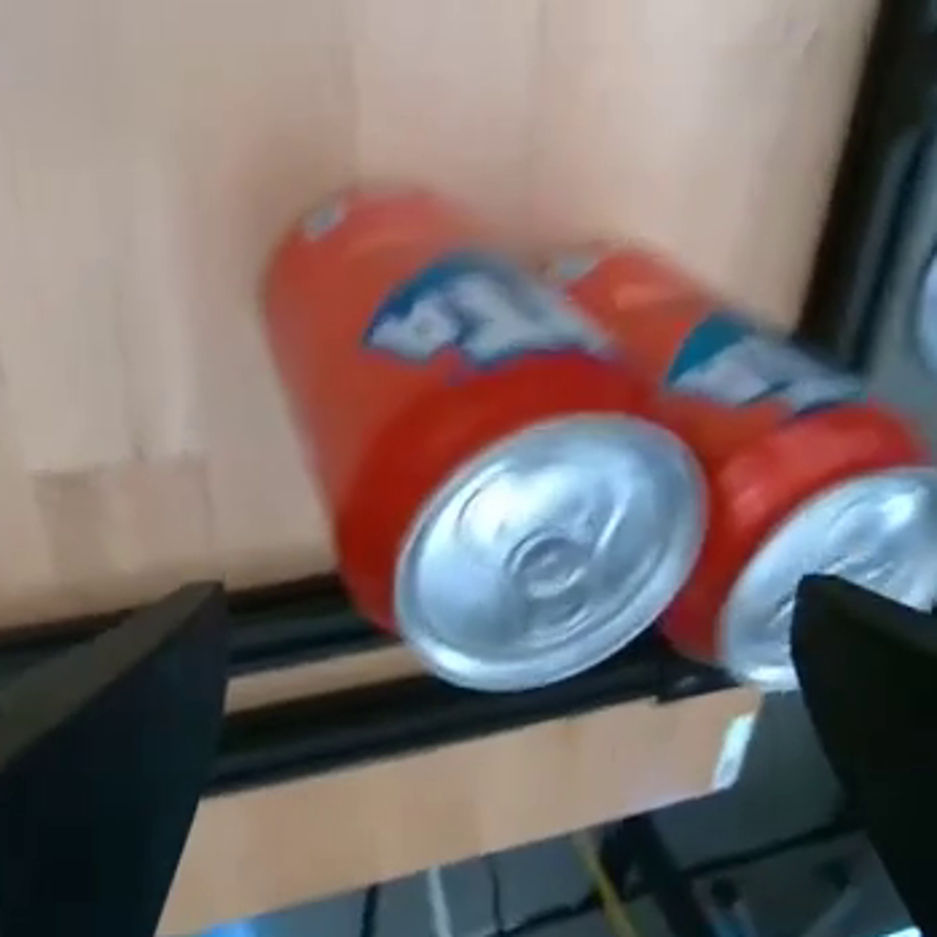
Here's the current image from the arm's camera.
Q1. Next, the distance between the silver can near column 559, row 527 and the red soda can near column 511, row 484. I need it in millimetres. No need to be exact. Reply in plain English.
A1. About 16mm apart.

